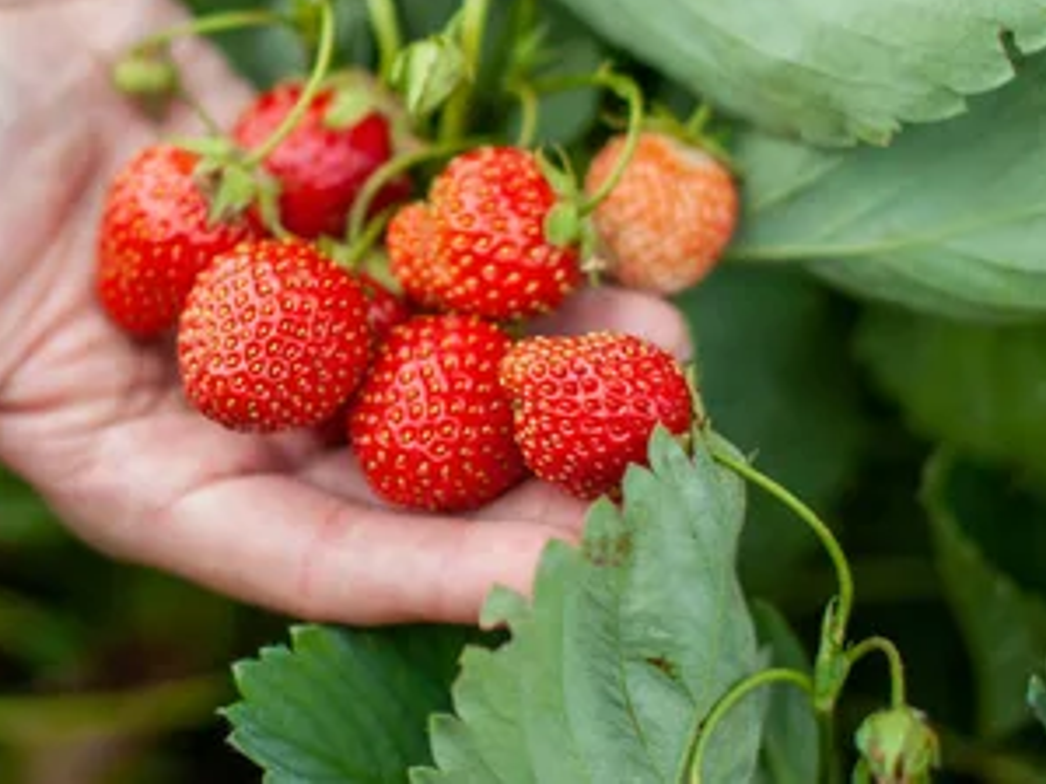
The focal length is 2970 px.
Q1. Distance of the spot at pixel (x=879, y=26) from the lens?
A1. The depth of the spot at pixel (x=879, y=26) is 45.9 cm.

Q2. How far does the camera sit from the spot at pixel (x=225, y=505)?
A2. The distance from the camera to the spot at pixel (x=225, y=505) is 47.1 cm.

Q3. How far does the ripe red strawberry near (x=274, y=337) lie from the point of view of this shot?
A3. The depth at the ripe red strawberry near (x=274, y=337) is 45.2 cm.

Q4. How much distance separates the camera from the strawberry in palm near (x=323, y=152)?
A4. The strawberry in palm near (x=323, y=152) lies at roughly 48.9 cm from the camera.

